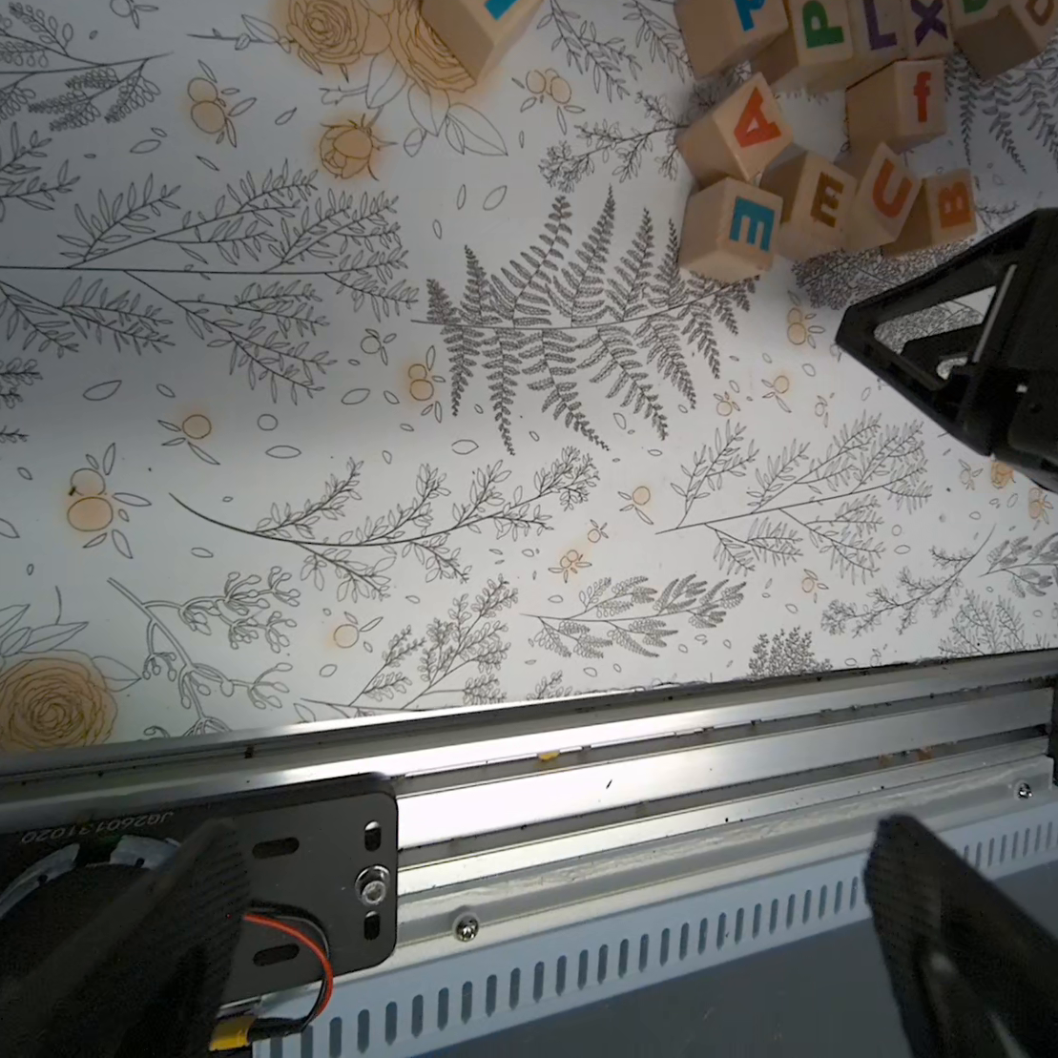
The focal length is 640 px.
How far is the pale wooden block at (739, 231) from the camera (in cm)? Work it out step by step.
Actual size ≈ 3.8 cm
Endpoints: (683, 223), (773, 237)
Size in pixels = √((773 - 683)² + (237 - 223)²) = 91 px
Distance = focal length · actual size / size in pixels = 640 · 3.8 / 91 = 26.7 cm
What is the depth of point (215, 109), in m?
0.218
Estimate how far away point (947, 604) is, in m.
0.368
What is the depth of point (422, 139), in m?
0.243
